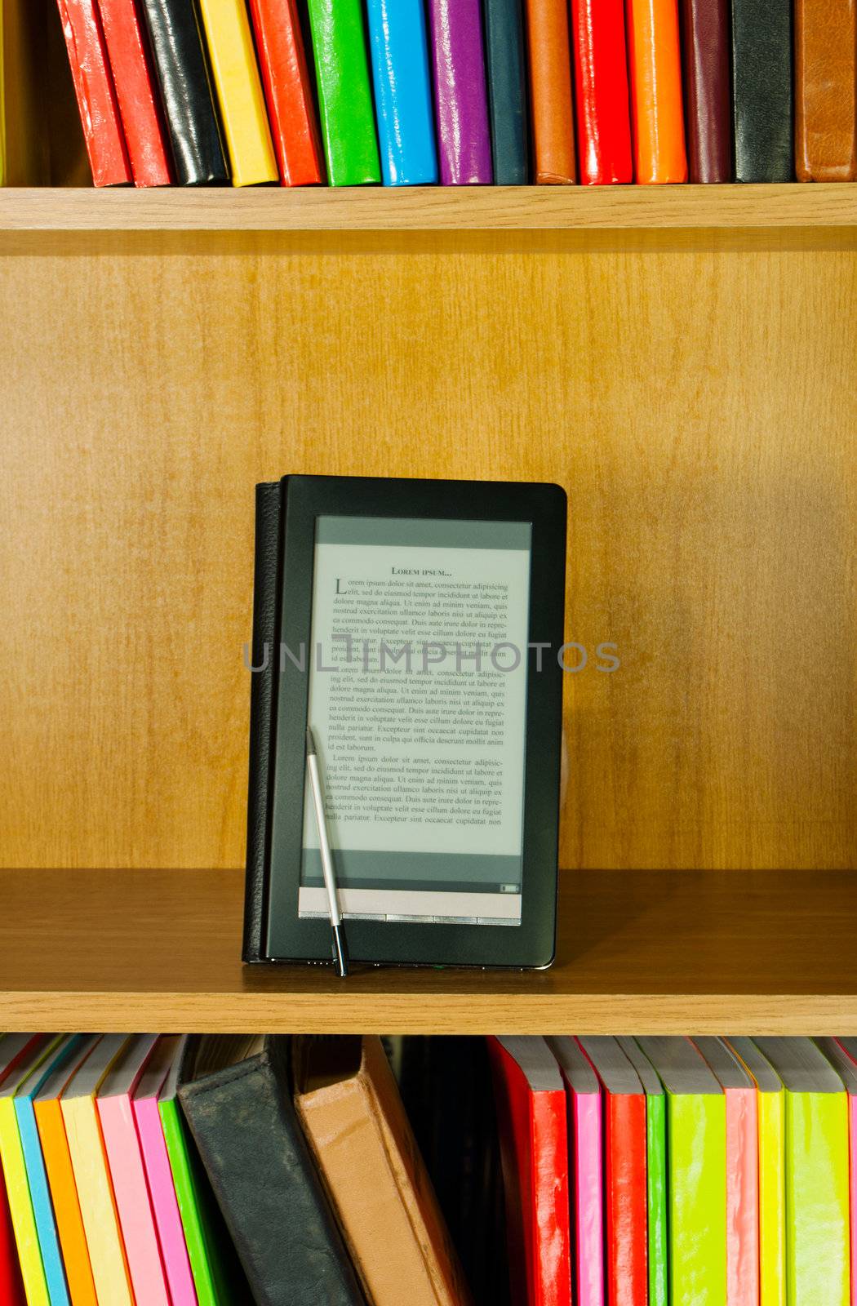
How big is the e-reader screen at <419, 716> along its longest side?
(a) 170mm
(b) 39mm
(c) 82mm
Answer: a
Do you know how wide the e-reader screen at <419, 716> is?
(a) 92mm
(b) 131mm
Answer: a
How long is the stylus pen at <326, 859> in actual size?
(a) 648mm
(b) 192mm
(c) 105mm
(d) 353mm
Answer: c
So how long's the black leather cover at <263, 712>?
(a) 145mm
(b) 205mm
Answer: b
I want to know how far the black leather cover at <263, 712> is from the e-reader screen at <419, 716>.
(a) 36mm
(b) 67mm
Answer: b
